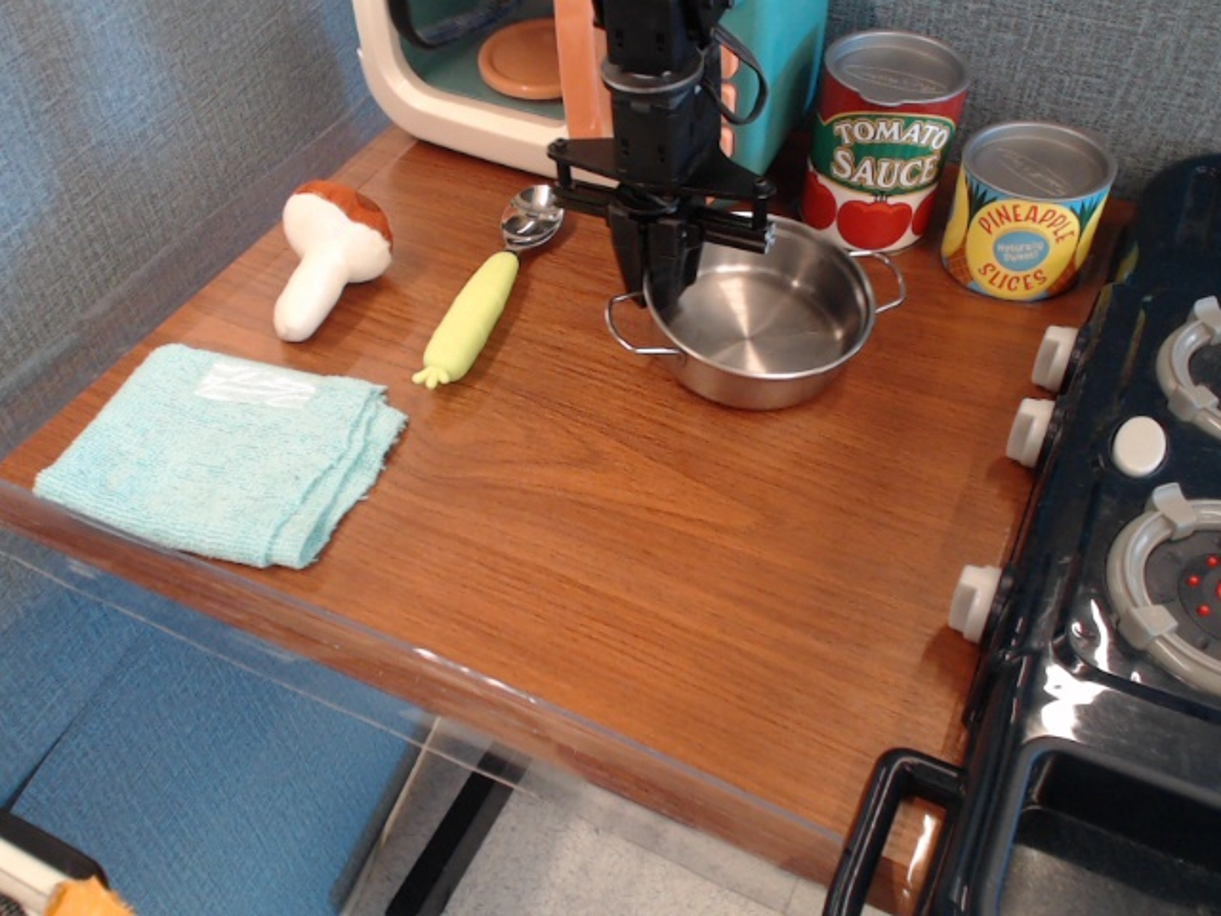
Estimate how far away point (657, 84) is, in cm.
43.4
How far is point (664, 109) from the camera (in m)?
0.443
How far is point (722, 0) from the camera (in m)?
0.438
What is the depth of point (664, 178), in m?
0.465
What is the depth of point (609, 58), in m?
0.438
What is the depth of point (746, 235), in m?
0.474
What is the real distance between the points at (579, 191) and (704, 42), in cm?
9.4
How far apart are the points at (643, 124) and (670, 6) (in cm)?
5.0
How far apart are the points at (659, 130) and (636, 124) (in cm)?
1.0
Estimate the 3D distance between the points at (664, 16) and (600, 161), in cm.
7.9
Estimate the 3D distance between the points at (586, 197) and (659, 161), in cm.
5.0
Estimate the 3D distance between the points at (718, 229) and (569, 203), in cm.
7.1
